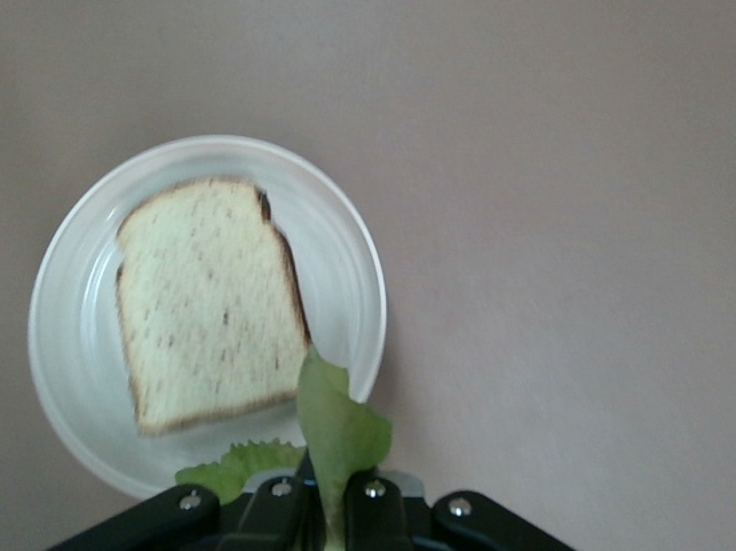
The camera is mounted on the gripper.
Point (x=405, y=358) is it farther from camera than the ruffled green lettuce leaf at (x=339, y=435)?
yep

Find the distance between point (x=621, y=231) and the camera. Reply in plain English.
Seen from the camera, point (x=621, y=231) lies at a depth of 29.4cm.

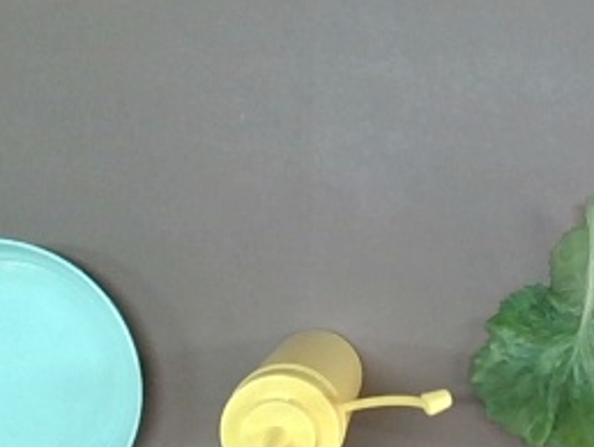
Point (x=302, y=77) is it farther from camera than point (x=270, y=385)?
yep

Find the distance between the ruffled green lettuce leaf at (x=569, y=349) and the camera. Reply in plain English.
Seen from the camera, the ruffled green lettuce leaf at (x=569, y=349) lies at a depth of 56.6cm.

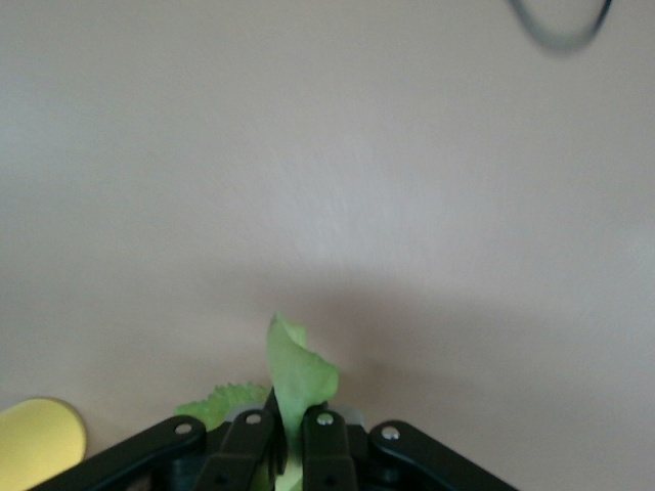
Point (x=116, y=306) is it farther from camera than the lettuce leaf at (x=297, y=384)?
yep

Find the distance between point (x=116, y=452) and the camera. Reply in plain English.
Seen from the camera, point (x=116, y=452) lies at a depth of 10.2cm.

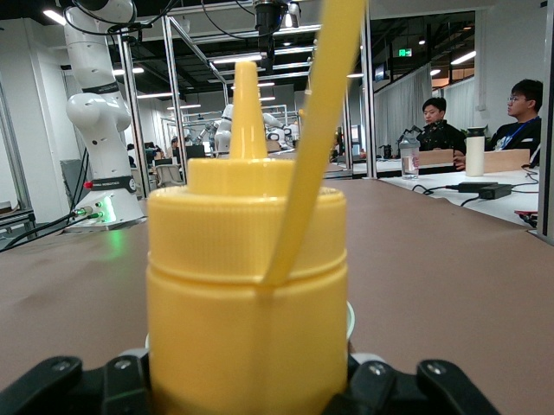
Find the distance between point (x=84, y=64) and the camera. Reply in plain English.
Seen from the camera, point (x=84, y=64) lies at a depth of 95.4cm.

